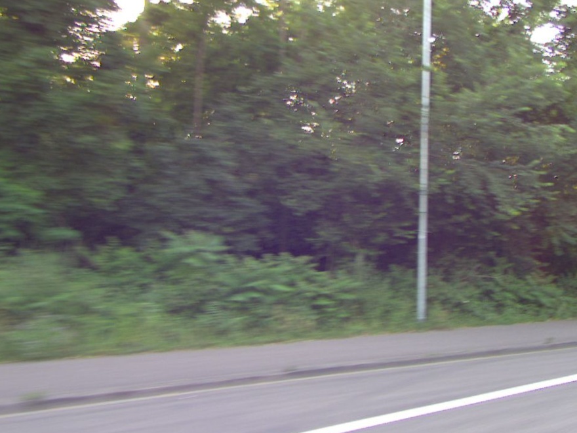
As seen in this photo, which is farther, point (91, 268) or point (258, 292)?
point (91, 268)

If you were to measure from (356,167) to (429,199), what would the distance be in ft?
12.5

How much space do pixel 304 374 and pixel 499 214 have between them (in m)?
11.0

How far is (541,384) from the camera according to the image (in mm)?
8934

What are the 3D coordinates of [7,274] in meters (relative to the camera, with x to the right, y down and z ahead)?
(-4.66, 0.92, 10.53)

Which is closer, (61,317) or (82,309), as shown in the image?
(61,317)

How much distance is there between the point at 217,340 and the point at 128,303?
204 centimetres

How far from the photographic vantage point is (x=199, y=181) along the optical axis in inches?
608

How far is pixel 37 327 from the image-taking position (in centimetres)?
1060

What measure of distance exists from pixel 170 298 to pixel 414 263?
9529 millimetres

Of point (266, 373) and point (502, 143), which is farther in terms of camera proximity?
point (502, 143)

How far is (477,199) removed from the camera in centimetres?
1955

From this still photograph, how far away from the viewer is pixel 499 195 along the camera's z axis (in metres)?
16.2

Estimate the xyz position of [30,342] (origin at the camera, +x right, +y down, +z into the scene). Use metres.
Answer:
(-4.02, 1.87, 9.83)

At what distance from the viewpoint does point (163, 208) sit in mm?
15274

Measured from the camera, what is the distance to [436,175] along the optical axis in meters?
17.1

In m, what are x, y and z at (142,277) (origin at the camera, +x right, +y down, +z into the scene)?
(-3.26, 1.29, 14.28)

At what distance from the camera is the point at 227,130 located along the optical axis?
1667 centimetres

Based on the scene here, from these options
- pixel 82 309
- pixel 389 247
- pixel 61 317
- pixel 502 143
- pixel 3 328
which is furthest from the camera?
pixel 389 247

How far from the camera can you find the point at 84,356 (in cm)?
1015

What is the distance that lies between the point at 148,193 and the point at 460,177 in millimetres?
8109

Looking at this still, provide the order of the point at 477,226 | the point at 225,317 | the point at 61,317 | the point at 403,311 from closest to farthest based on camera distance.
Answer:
the point at 61,317
the point at 225,317
the point at 403,311
the point at 477,226

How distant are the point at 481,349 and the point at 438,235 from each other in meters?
8.48
